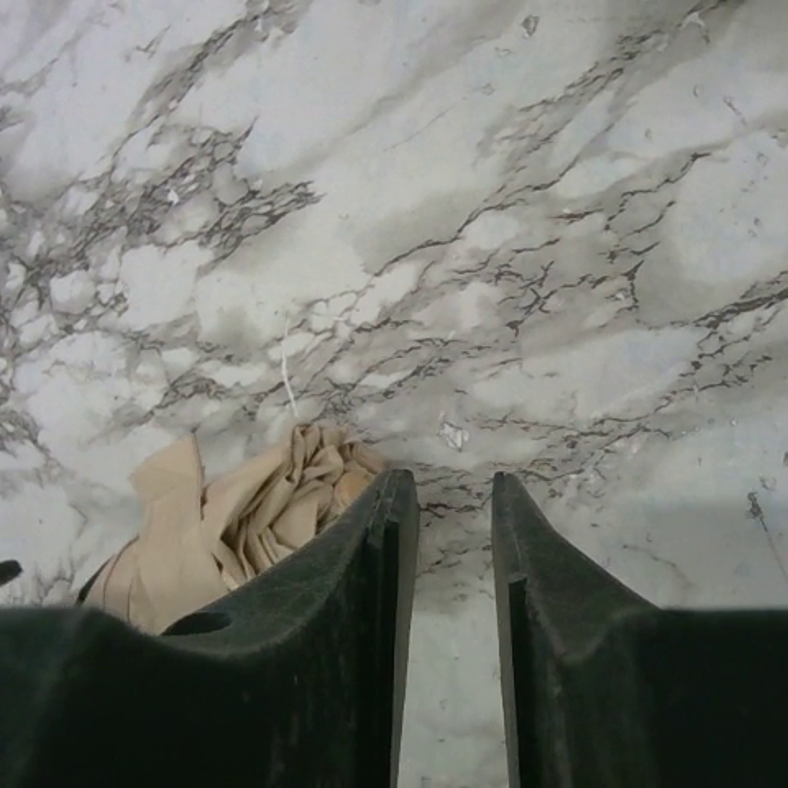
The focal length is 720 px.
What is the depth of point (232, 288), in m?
0.31
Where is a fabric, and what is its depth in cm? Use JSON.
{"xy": [224, 526], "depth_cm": 21.8}
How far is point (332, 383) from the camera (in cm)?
27.4
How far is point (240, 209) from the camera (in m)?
0.31
